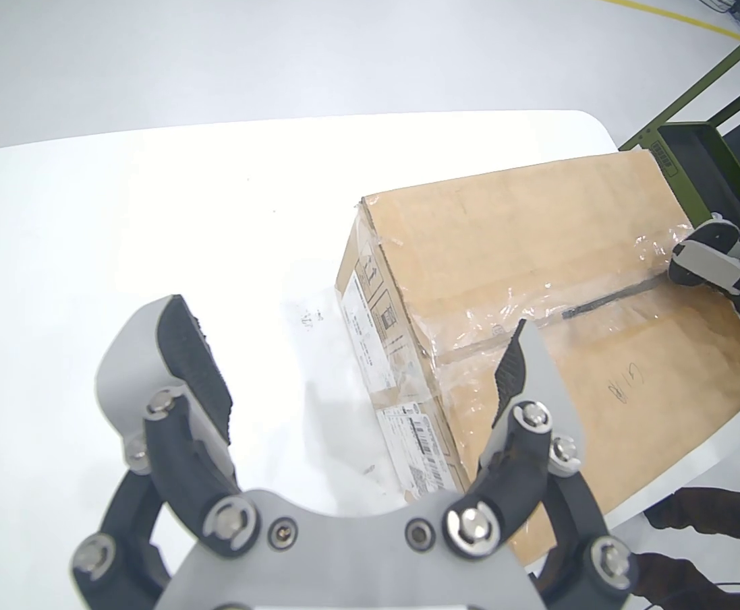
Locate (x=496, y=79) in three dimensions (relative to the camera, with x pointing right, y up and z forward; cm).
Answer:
(60.7, 107.7, 152.4)

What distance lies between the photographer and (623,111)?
5.613 feet

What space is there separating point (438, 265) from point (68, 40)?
5.836 feet

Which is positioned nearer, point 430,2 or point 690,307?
point 690,307

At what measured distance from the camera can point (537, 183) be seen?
0.263 m

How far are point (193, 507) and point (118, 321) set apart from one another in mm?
329

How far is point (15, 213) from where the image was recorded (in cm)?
31.1

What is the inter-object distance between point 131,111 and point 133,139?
3.231 feet

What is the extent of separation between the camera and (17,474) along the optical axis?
248 mm

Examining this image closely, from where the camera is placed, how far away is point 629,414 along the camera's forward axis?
8.60 inches

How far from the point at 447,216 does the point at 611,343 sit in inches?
5.90

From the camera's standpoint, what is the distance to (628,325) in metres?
0.242

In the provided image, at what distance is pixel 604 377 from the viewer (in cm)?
22.3

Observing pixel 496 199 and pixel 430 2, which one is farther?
pixel 430 2

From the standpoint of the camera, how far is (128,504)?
72 millimetres

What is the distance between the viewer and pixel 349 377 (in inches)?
13.59

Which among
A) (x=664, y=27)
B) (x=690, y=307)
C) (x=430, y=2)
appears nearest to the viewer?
(x=690, y=307)

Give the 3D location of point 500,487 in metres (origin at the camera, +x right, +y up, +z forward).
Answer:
(0.028, -0.040, 0.069)

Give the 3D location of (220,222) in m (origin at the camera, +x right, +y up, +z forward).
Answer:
(-0.174, 0.096, 0.363)

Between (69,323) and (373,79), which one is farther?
(373,79)

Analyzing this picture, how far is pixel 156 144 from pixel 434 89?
1381 millimetres

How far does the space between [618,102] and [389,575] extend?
96.52 inches

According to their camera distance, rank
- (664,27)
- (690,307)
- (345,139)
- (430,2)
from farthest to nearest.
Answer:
(664,27) → (430,2) → (345,139) → (690,307)
